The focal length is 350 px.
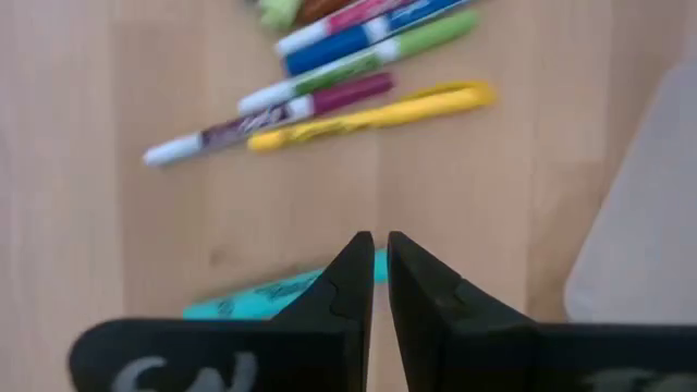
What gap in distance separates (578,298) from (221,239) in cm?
21.7

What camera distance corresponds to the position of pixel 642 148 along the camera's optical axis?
217 millimetres

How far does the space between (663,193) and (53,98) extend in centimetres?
35.6

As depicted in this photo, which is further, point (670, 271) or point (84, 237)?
point (670, 271)

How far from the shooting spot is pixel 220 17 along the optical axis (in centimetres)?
18.6

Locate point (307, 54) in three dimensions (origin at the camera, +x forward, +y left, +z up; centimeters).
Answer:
(18.6, 2.2, 7.5)

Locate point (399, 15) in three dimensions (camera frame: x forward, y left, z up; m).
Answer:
(0.190, -0.027, 0.098)

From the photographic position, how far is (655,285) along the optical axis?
224 millimetres

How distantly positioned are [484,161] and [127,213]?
0.658 feet

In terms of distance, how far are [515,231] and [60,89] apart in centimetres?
26.3

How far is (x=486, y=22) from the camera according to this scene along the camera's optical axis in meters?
0.20

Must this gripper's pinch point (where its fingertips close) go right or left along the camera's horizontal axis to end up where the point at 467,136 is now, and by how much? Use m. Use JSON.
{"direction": "right", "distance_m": 0.059}

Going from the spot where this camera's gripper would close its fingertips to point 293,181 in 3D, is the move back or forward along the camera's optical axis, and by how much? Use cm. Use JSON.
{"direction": "forward", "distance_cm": 8.6}

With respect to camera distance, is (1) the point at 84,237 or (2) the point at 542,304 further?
(2) the point at 542,304

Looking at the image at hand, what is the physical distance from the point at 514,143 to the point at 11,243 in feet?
0.92

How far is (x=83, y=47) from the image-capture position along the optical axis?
180 mm

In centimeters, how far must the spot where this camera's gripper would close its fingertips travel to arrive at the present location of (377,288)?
10.1

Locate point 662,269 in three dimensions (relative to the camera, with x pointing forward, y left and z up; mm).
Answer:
(224, -201, -47)

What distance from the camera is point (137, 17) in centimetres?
18.2

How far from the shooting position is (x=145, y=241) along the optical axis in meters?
0.19

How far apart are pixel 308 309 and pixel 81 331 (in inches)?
7.57

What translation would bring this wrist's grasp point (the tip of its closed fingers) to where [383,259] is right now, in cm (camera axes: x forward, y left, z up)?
(9.2, -0.9, -1.7)

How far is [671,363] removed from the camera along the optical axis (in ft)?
0.11

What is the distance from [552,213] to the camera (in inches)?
8.44
